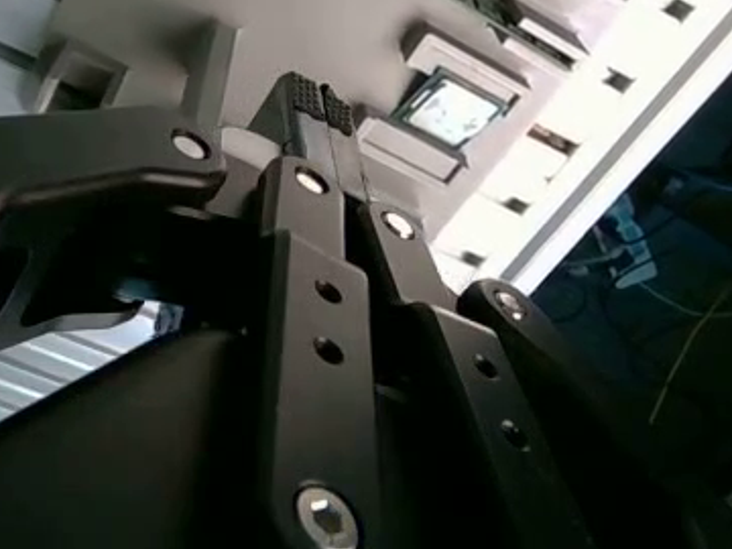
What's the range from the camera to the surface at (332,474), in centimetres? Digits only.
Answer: 7.3
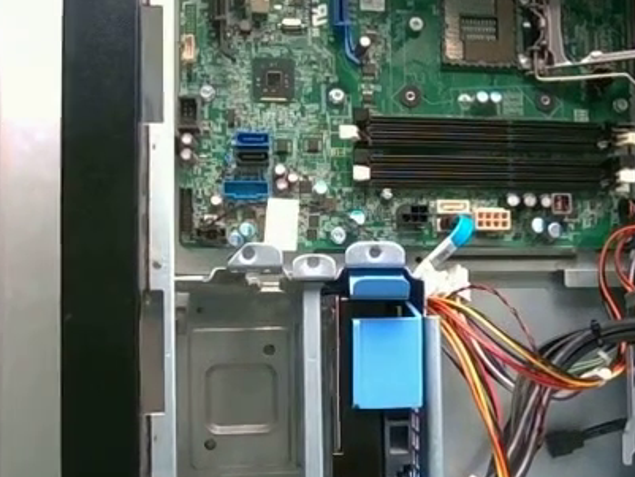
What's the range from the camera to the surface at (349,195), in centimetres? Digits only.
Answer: 33.0
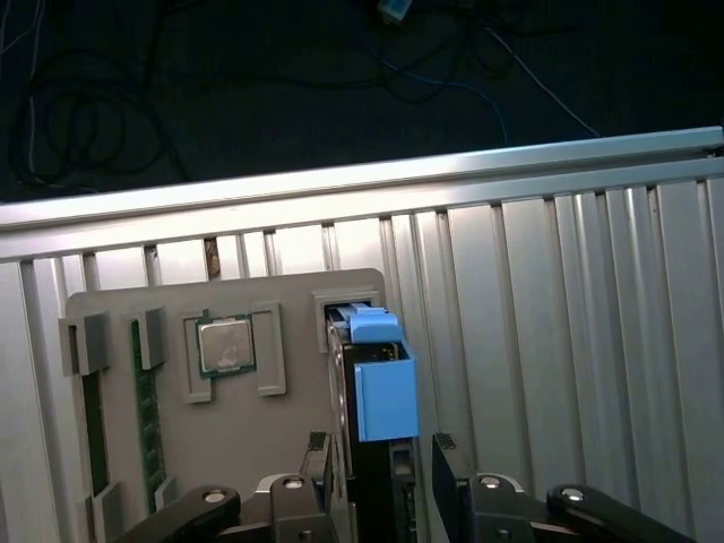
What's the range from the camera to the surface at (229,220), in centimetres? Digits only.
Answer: 30.4
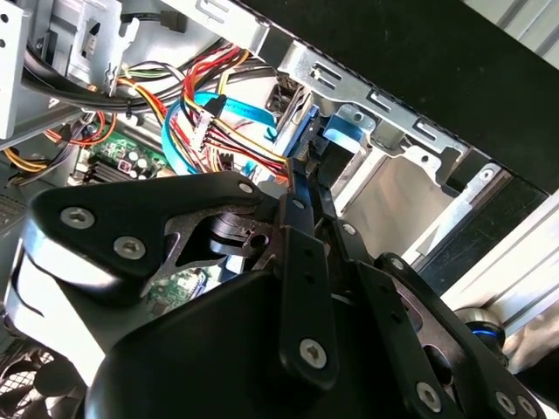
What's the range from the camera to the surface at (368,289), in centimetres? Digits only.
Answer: 9.2
